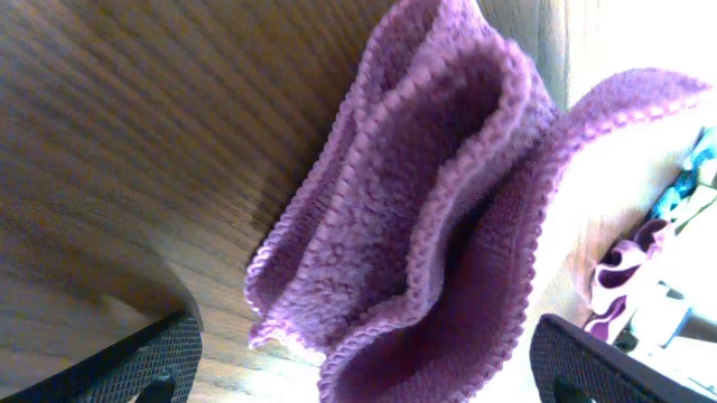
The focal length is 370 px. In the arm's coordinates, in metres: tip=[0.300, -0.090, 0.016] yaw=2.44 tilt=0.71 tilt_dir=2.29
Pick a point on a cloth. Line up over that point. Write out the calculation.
Cloth: at (389, 272)
Going straight down, the gripper lands at: (357, 330)
Offset right in the image ≈ 0.001 m
Offset up in the image ≈ 0.027 m
Image right, in the arm's axes = (cos(yaw), sin(yaw)) = (cos(2.44), sin(2.44)) = (-0.764, 0.645)
Image up, in the arm's axes = (-sin(yaw), cos(yaw)) = (-0.645, -0.764)
Move = offset right · image right + offset up · image up = 0.001 · (-0.764, 0.645) + 0.027 · (-0.645, -0.764) = (-0.018, -0.020) m
Target = tip + move = (0.300, -0.090) + (-0.018, -0.020) = (0.282, -0.110) m
Distance to move = √((-0.018)² + (-0.020)²) = 0.027 m
Lined up before moving (within 0.02 m)? 0.027 ≥ 0.02, so no
